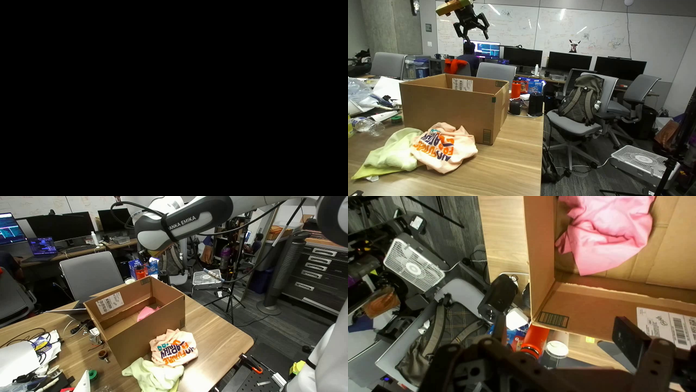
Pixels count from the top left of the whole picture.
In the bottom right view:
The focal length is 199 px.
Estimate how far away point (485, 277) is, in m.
1.932
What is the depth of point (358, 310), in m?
2.758
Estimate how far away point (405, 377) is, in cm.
131.8
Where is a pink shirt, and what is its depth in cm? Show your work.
Position in the image: (609, 237)
Endpoints: (560, 235), (649, 235)
Size in pixels = 649 − 560 = 89 px
Actual size ≈ 22.8 cm
Distance from the camera = focal length × actual size / size in pixels = 199 × 22.8 / 89 = 51.0 cm
